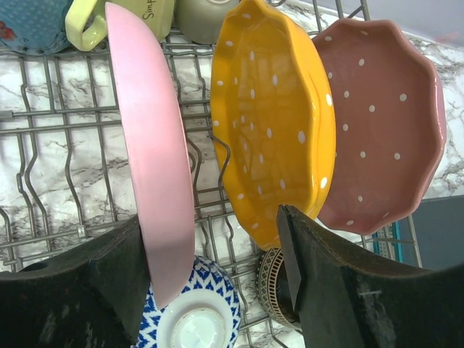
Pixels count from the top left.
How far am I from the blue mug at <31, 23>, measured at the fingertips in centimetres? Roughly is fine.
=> About 23 cm.
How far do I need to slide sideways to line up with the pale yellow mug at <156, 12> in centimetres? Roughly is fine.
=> Left 6 cm.
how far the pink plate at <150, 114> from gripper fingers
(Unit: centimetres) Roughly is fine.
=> About 6 cm.
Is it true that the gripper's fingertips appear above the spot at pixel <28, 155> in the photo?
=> No.
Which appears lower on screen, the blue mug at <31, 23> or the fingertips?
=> The fingertips.
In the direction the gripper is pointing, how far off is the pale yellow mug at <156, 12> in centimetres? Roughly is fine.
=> About 20 cm.
